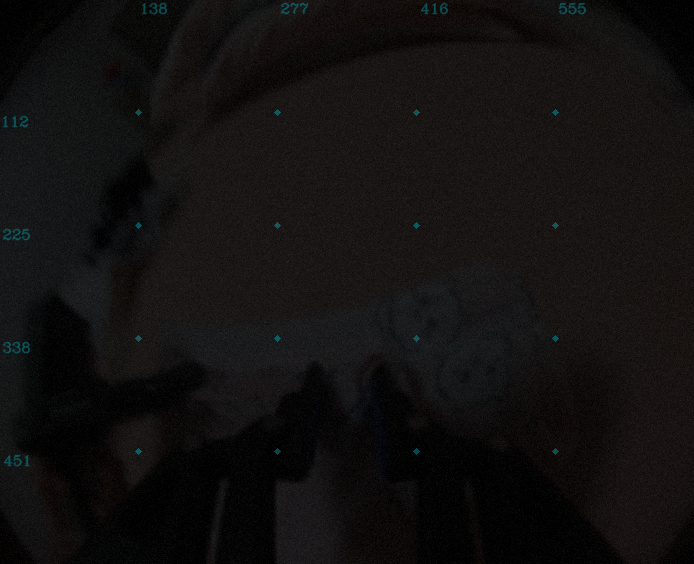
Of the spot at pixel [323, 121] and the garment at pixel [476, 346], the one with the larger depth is the spot at pixel [323, 121].
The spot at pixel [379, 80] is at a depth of 27.6 centimeters.
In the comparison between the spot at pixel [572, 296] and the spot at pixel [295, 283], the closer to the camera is the spot at pixel [572, 296].
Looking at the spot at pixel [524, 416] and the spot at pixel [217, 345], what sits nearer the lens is the spot at pixel [524, 416].
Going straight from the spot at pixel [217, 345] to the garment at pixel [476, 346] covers 17.2 centimeters.
